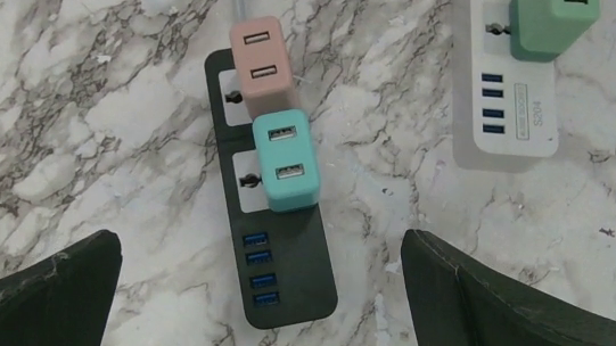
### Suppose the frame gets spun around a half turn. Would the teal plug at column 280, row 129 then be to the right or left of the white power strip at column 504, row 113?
Right.

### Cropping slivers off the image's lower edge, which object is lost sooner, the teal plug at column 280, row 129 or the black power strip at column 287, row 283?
The black power strip.

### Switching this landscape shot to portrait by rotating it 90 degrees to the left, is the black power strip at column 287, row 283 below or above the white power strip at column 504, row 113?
Below.

